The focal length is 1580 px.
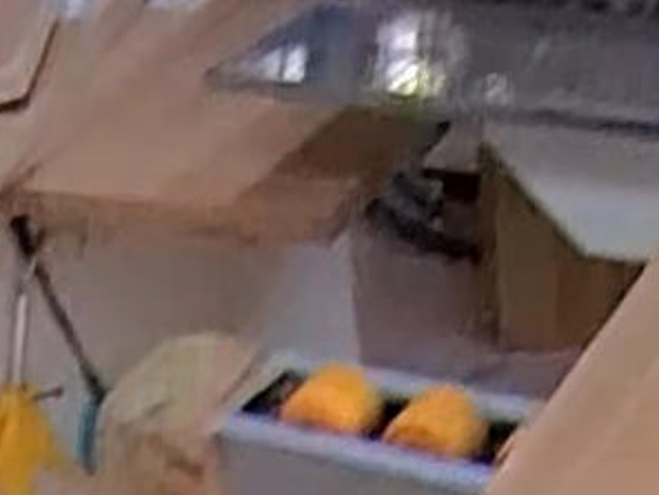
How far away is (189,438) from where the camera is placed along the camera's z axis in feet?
1.652

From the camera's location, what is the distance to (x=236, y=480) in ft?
1.681

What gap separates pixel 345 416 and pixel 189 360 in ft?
0.209

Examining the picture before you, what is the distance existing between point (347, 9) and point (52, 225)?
20.9 cm

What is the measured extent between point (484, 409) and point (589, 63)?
1.261 ft

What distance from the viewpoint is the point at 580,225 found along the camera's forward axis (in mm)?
769

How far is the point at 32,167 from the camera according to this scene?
0.886 metres

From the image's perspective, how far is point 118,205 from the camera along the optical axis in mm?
885

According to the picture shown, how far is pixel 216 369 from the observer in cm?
53.1

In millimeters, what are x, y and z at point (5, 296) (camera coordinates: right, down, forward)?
(-197, 30, 976)

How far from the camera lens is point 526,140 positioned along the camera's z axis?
2.449 feet

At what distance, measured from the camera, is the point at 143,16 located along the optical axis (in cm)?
114.4

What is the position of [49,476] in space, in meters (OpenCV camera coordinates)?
(-0.178, 0.146, 1.011)

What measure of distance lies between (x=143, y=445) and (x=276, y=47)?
0.433 m

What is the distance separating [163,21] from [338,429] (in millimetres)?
682

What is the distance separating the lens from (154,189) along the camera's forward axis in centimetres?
87.1

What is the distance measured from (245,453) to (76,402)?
1.683ft

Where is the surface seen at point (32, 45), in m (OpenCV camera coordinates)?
(-0.198, -0.134, 1.077)
